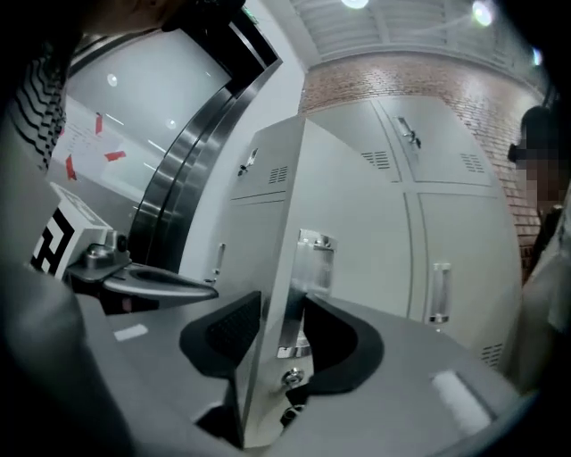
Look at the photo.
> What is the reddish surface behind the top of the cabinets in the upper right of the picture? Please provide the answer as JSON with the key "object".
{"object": "brick wall"}
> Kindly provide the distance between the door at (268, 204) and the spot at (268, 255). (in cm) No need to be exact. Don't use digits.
Sixteen centimetres
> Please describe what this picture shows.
The picture shows a wide-angle view from a gripper whose black jaws are positioned around the edge of an open, light grey metal cabinet door, with further cabinet doors, a brick wall and people at the sides of the frame.
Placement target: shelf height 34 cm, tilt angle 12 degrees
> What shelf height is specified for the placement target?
The specified shelf height is 34 cm.
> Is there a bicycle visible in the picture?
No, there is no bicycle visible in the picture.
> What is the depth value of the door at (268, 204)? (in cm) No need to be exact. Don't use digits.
Forty-one centimetres
